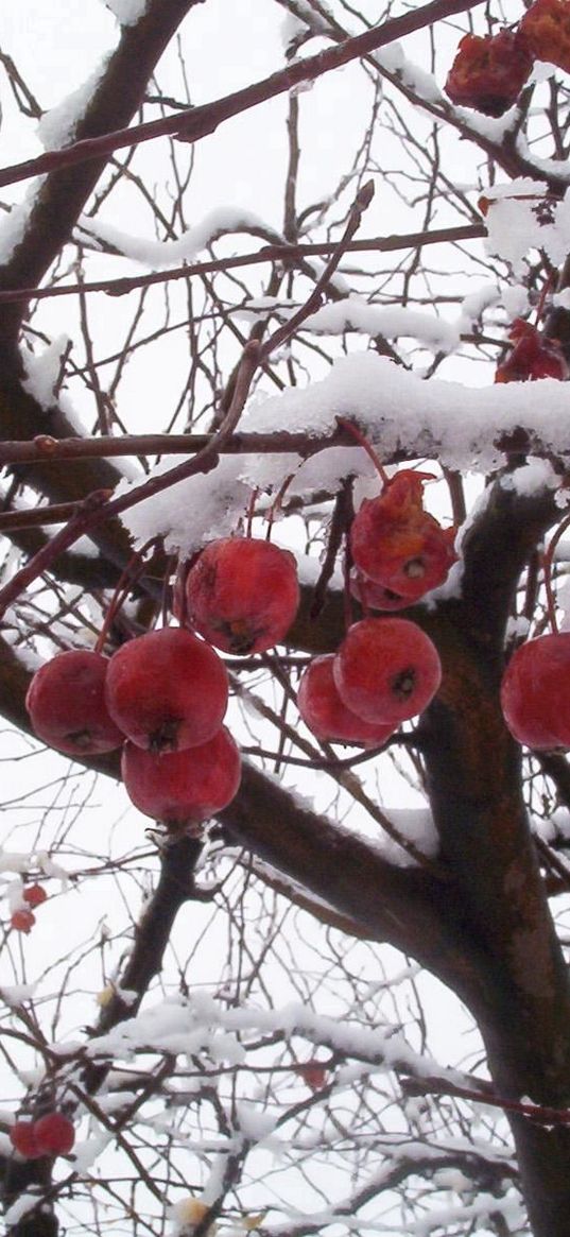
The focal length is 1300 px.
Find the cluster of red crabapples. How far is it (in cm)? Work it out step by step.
Position in the image: (172, 685)
Endpoints: (122, 777), (281, 549)
Size in the image = √((281 − 122)² + (777 − 549)²) = 278 px
Physical size ≈ 6.5 cm
Distance = focal length × physical size ÷ size in the image = 1300 × 6.5 ÷ 278 = 30.4 cm
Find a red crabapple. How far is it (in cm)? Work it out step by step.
Position in the image: (400, 539)
Endpoints: (387, 482), (417, 600)
Size in the image = √((417 − 387)² + (600 − 482)²) = 122 px
Physical size ≈ 2.9 cm
Distance = focal length × physical size ÷ size in the image = 1300 × 2.9 ÷ 122 = 30.9 cm
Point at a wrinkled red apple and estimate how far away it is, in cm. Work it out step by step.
Position in the image: (167, 690)
Endpoints: (122, 645), (211, 736)
Size in the image = √((211 − 122)² + (736 − 645)²) = 127 px
Physical size ≈ 2.9 cm
Distance = focal length × physical size ÷ size in the image = 1300 × 2.9 ÷ 127 = 29.7 cm
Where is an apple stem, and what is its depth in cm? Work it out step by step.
Position in the image: (124, 589)
Endpoints: (96, 652), (152, 537)
Size in the image = √((152 − 96)² + (652 − 537)²) = 128 px
Physical size ≈ 3.1 cm
Distance = focal length × physical size ÷ size in the image = 1300 × 3.1 ÷ 128 = 31.5 cm
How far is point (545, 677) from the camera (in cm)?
32.4
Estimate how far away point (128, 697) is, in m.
0.291
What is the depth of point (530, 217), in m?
0.426
